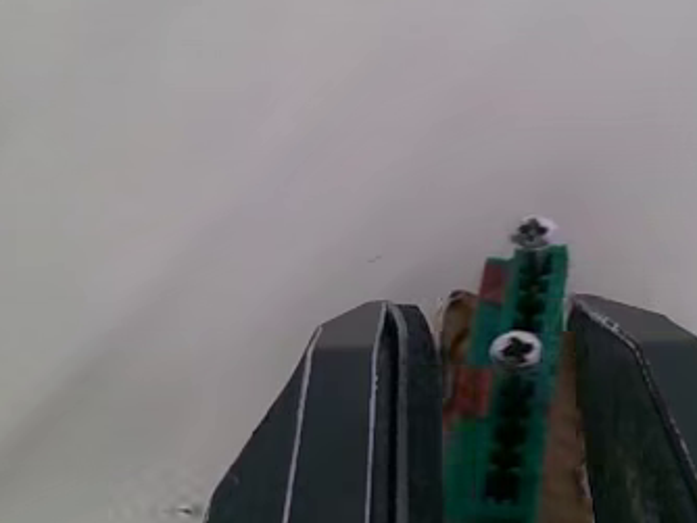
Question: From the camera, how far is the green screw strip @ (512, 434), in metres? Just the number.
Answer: 0.097

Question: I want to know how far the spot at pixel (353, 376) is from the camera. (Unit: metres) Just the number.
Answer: 0.074

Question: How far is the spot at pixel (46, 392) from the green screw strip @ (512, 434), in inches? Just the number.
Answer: 3.1

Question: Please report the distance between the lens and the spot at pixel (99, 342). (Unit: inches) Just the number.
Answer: 5.5

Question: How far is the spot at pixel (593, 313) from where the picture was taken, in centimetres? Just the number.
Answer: 8.7

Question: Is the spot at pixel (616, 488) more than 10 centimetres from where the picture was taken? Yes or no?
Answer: No

